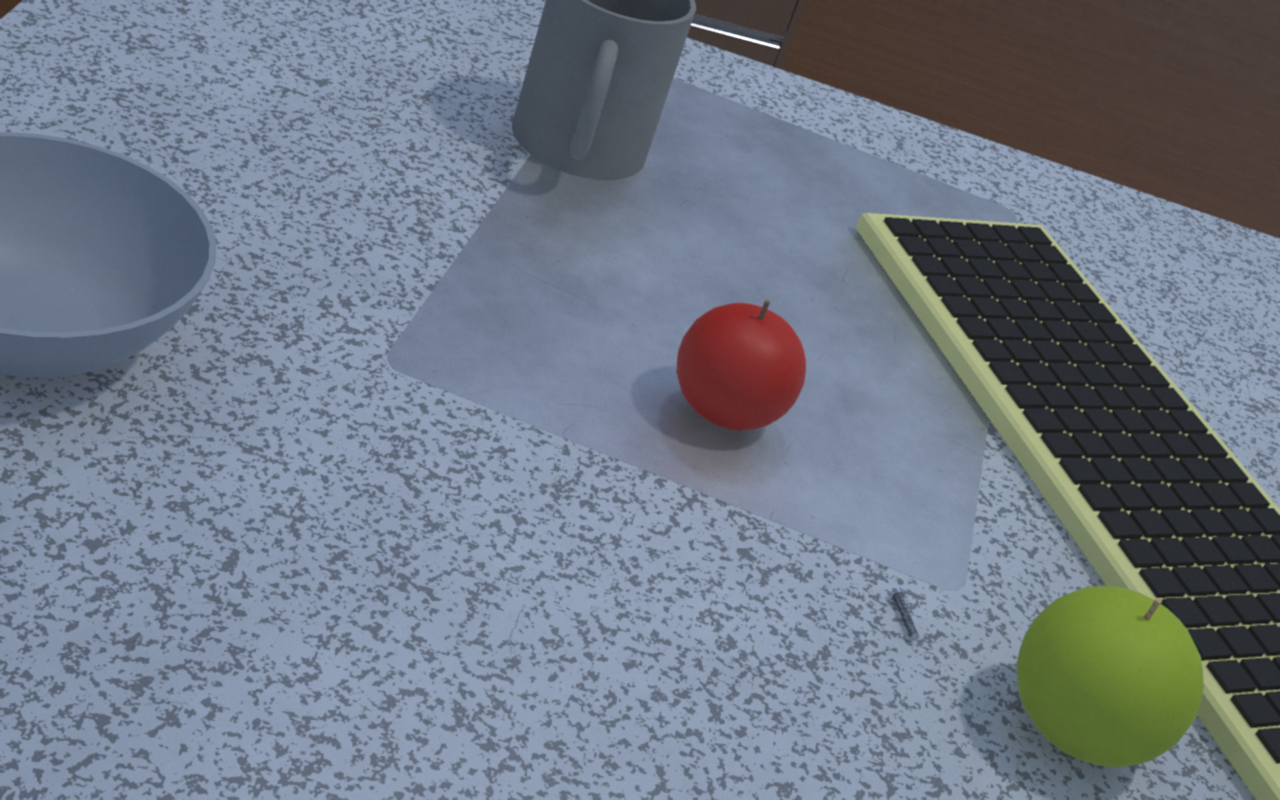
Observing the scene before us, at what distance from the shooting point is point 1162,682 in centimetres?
65.0

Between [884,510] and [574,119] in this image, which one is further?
[574,119]

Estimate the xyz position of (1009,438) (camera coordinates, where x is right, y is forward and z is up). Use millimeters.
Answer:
(187, 853, -20)

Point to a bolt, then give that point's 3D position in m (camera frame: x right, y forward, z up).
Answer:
(904,612), at (0.114, 0.725, -0.092)

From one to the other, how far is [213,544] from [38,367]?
9.8 cm

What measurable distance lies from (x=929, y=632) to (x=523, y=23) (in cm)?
52.9

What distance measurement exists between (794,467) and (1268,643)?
227 millimetres

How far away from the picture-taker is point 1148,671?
2.131 ft

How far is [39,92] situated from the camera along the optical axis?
2.809 feet

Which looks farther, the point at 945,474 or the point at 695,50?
the point at 695,50

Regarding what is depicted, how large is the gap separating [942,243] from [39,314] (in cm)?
50.2

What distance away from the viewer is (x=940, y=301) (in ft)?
3.03

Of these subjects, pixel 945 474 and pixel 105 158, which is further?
pixel 945 474

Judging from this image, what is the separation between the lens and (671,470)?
2.502 feet

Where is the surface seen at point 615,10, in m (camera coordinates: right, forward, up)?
(-0.014, 0.968, 0.224)

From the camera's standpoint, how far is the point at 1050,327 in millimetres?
930

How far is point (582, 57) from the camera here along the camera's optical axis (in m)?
0.91

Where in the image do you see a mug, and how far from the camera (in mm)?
[599, 83], 876 mm

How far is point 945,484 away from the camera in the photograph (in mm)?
815
